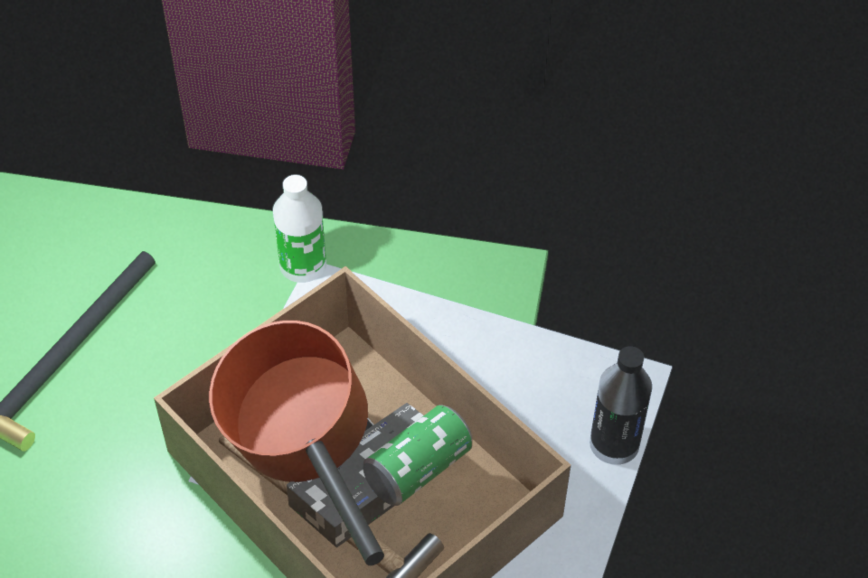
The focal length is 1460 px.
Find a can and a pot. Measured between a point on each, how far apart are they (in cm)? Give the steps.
Can: at (418, 454), depth ~ 167.9 cm
Pot: at (293, 407), depth ~ 177.2 cm
Gap in the image plane ~ 15.9 cm
Depth gap = 177.2 - 167.9 = 9.3 cm
Distance = sqrt(gap in the image plane**2 + depth gap**2) = sqrt(15.9**2 + 9.3**2) = 18.4 cm
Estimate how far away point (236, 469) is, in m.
1.813
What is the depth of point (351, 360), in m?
1.916
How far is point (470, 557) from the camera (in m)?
1.634
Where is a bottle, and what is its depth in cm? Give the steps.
Position in the image: (299, 232)
Opposite edges: (276, 231), (322, 226)
Size in the image = sqrt((322 - 276)**2 + (231 - 226)**2) = 46 px
True size ~ 6.2 cm
Depth = focal length * true size / size in the image = 1460 * 6.2 / 46 = 196.8 cm
